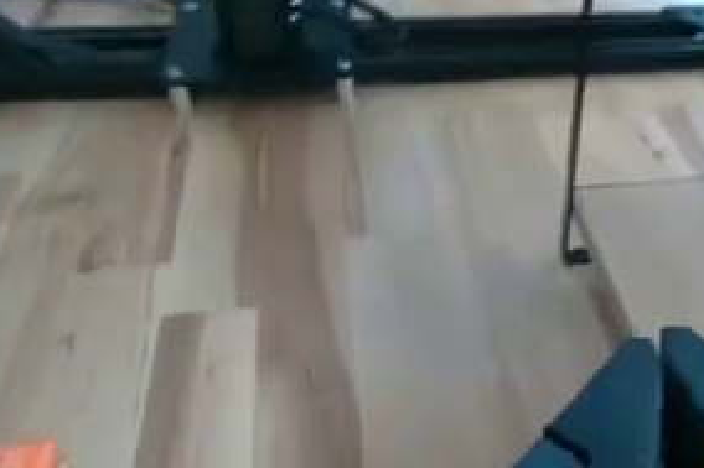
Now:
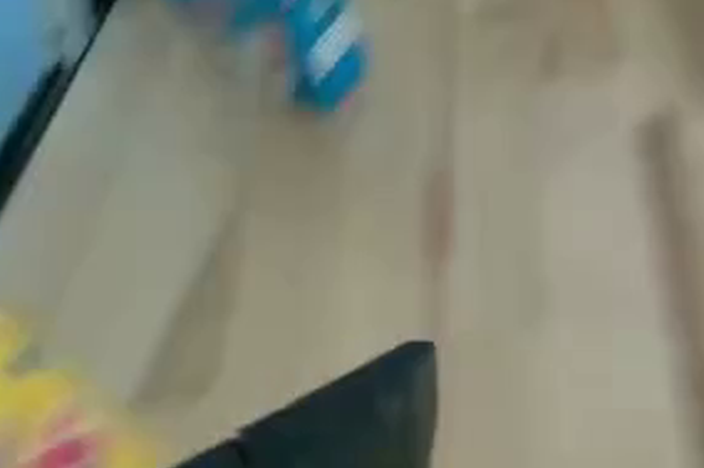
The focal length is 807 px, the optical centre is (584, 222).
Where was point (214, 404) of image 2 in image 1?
out of view
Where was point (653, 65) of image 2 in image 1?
[203, 258]
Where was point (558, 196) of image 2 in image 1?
[47, 399]
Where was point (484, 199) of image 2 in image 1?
out of view
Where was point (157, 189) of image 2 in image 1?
out of view
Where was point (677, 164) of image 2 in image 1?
[193, 362]
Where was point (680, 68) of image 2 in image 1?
[231, 261]
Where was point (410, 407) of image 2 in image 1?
on the gripper
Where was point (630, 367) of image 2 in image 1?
out of view
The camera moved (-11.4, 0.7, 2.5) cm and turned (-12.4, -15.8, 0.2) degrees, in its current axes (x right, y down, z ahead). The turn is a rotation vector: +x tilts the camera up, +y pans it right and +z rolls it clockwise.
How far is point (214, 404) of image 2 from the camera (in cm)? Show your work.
Same point in image 1: out of view, so can't triangulate
Depth by eye ≈ 31.5 cm
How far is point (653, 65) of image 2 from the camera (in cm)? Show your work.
Same point in image 1: (203, 258)
Lens distortion: small
With the camera's turn undone = (203, 258) rotated by (12.4, 15.8, -0.2) degrees = (447, 86)
Disparity in x = 447 - 653 = -206 px
Pixels from centre = 447 - 584 = -137 px
Depth = (focal length · move right - pixels from centre · move ahead) / disparity = (807 · (-11.4) - (-137) · 2.5) / (-206) = (-9199.8 - (-342.5)) / (-206) = -8857.3 / (-206) = 43.0 cm
